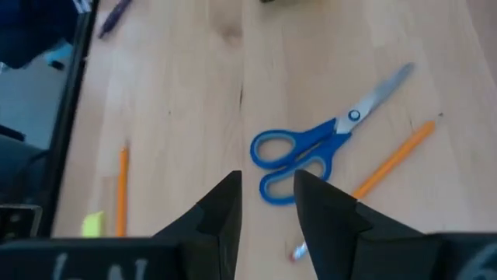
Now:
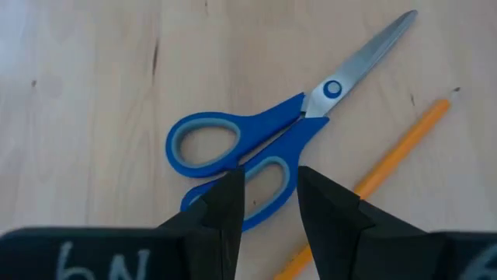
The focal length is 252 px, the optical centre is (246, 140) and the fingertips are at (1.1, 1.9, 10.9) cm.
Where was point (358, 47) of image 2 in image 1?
[371, 88]
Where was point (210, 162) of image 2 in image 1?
[276, 160]
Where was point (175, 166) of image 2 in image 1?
[256, 162]
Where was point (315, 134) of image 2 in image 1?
[343, 144]
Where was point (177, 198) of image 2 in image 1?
[256, 181]
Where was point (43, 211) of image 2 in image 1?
[173, 188]
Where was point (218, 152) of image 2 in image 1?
[282, 153]
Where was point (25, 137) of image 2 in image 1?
[165, 144]
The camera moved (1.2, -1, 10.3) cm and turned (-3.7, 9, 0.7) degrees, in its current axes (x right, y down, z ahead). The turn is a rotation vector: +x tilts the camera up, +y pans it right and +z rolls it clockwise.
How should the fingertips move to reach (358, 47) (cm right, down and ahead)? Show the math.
Same point in image 1: (371, 88)
Lens distortion: small
Without the rotation = (371, 88) rotated by (3.7, -9, -0.7) degrees = (326, 73)
Parallax in x = 326 - 358 = -32 px
Pixels from centre = 326 - 246 = 80 px
Depth = (focal length * move right - pixels from centre * move ahead) / parallax = (252 * 1.2 - 80 * 10.3) / (-32) = (302.4 - 824) / (-32) = -521.6 / (-32) = 16.3 cm
Right of the camera = (x - centre x) * depth / focal length = (358 - 246) * 16.3 / 252 = 7.2 cm
Down from the camera = (y - centre y) * depth / focal length = (47 - 140) * 16.3 / 252 = -6.0 cm
From the fingertips = (right, down, depth) - fingertips = (7.2, -6.0, 16.3) - (1.1, 1.9, 10.9) = (6.1, -7.9, 5.4) cm
Is that point where the fingertips would close? no
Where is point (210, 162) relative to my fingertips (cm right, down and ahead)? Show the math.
Same point in image 1: (276, 160)
Lens distortion: small
Without the rotation = (276, 160) rotated by (3.7, -9, -0.7) degrees = (236, 143)
Parallax in x = 236 - 210 = 26 px
Pixels from centre = 236 - 246 = -10 px
Depth = (focal length * move right - pixels from centre * move ahead) / parallax = (252 * 1.2 - (-10) * 10.3) / 26 = (302.4 - (-103)) / 26 = 405.4 / 26 = 15.6 cm
Right of the camera = (x - centre x) * depth / focal length = (210 - 246) * 15.6 / 252 = -2.2 cm
Down from the camera = (y - centre y) * depth / focal length = (162 - 140) * 15.6 / 252 = 1.4 cm
From the fingertips = (right, down, depth) - fingertips = (-2.2, 1.4, 15.6) - (1.1, 1.9, 10.9) = (-3.3, -0.5, 4.7) cm
Is that point where the fingertips would close? no
